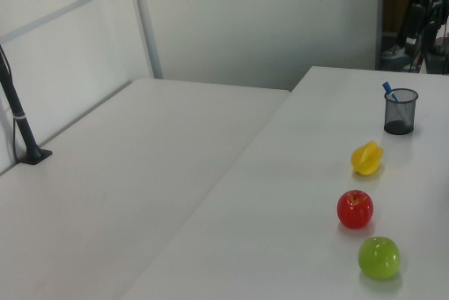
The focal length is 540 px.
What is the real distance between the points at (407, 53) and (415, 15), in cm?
8.5
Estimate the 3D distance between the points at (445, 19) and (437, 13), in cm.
5.7
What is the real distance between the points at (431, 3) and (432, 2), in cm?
0.3
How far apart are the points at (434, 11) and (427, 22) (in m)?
0.027
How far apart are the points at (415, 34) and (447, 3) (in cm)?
13.4
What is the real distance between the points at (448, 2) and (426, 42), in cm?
9.3
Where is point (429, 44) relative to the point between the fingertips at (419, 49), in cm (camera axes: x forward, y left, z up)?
2.6, -2.8, 2.0
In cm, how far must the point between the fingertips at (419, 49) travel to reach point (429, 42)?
4.4
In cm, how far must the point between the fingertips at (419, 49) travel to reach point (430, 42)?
4.4
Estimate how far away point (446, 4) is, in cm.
114.3
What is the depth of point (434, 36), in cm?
117.4
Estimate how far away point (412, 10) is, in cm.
106.5
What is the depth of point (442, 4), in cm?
112.0
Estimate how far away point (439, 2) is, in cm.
110.4
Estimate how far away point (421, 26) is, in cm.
109.3
